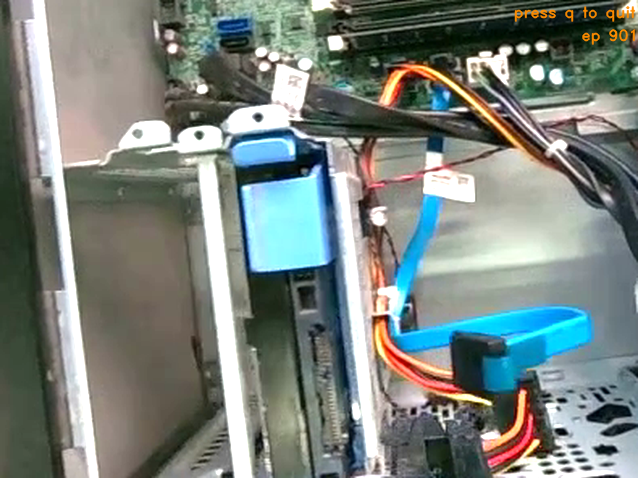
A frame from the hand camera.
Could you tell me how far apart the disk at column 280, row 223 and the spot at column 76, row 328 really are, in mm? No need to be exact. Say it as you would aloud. Sixty-four millimetres.
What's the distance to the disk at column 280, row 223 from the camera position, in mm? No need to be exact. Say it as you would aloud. One hundred ninety millimetres.
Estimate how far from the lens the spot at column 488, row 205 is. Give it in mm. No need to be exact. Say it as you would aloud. Three hundred thirty-four millimetres.
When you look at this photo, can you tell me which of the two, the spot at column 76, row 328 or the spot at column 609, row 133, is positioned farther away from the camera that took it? The spot at column 609, row 133.
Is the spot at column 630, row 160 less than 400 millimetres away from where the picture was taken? Yes.
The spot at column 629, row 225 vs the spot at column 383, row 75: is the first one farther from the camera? No.
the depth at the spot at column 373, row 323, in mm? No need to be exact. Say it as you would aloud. Two hundred fifty-six millimetres.
